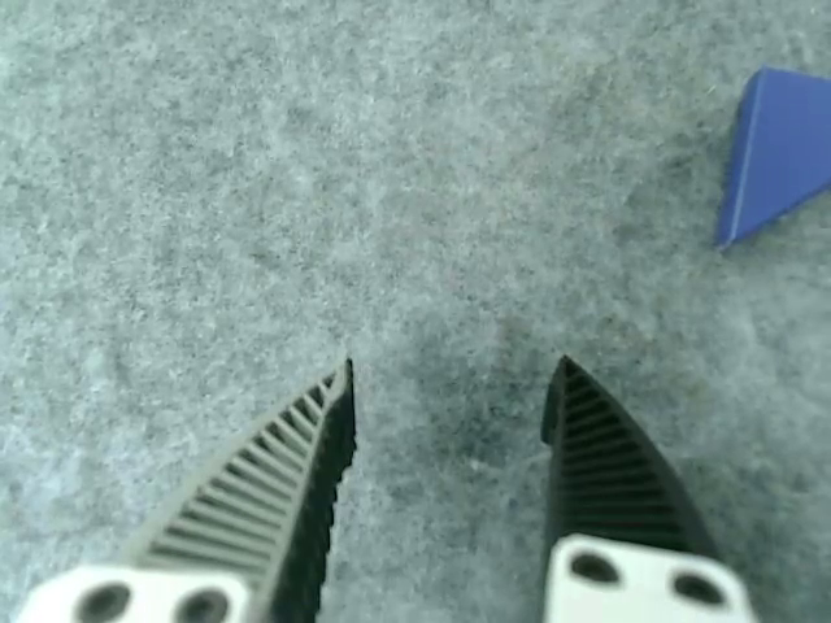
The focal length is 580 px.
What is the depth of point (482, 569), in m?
0.143
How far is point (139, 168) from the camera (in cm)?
17.5
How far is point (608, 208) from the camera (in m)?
0.156
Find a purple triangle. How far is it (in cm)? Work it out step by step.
Location: (779, 148)
Edges: (770, 221), (795, 72)
Size in the image = √((795 − 770)² + (221 − 72)²) = 151 px
Physical size ≈ 4.0 cm
Depth = focal length × physical size / size in the image = 580 × 4.0 / 151 = 15.4 cm
